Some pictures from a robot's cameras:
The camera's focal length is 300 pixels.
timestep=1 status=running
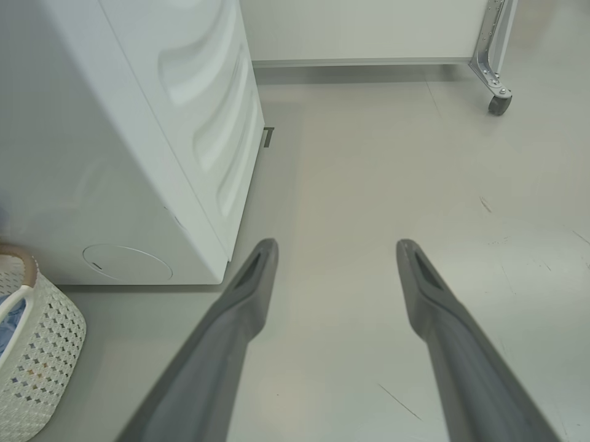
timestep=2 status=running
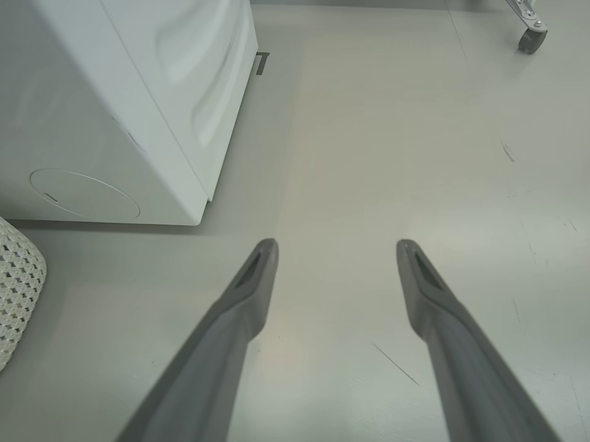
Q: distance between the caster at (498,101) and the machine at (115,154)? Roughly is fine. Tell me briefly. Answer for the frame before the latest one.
About 82 cm apart.
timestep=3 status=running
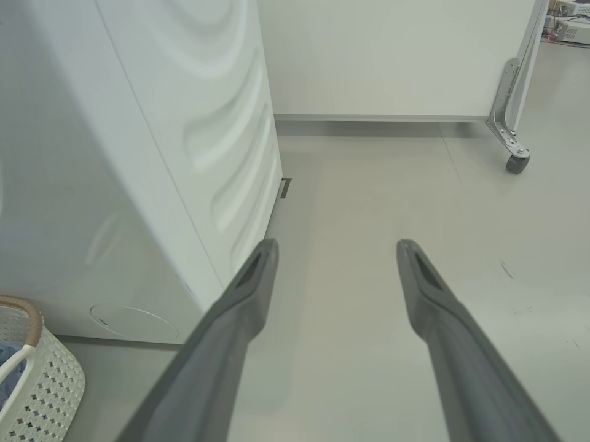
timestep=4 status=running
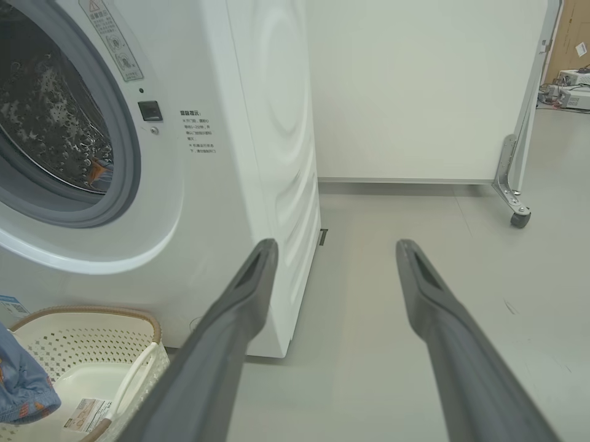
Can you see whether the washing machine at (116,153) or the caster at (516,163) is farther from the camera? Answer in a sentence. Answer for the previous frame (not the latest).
The caster is the farther one.
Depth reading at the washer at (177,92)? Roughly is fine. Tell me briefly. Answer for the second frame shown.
Somewhere near 33 cm.
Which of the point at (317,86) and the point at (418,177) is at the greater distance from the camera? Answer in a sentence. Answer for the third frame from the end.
The point at (317,86) is the farther one.
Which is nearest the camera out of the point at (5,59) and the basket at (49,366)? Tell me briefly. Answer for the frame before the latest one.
The point at (5,59), by the look of it.
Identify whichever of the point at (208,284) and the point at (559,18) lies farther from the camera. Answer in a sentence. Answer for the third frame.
The point at (559,18) is further away.
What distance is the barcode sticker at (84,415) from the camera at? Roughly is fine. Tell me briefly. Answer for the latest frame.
Close to 53 cm.
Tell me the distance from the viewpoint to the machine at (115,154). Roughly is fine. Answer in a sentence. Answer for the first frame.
The machine at (115,154) sits about 27 cm away.
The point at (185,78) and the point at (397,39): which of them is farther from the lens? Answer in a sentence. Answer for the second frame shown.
The point at (397,39) is farther.
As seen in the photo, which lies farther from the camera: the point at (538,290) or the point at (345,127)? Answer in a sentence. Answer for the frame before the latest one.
I think the point at (345,127).
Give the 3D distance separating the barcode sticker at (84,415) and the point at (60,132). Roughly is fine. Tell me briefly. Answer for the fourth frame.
Straight line: 49 cm.
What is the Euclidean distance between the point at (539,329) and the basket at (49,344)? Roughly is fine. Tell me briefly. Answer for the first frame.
Roughly 64 cm.
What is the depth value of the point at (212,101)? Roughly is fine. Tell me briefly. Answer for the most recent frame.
Maybe 30 cm.
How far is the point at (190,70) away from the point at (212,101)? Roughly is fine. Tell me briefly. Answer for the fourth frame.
roughly 3 cm
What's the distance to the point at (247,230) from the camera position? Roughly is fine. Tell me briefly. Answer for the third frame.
50 cm from the camera.
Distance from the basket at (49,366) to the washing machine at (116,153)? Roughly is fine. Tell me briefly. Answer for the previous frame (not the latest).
Looks like 30 cm.
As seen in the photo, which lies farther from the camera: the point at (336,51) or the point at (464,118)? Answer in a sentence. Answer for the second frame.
It's the point at (336,51).
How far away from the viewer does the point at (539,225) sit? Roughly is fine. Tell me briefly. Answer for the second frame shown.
40 cm.
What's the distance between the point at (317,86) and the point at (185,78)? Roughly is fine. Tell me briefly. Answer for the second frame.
Somewhere around 30 cm.
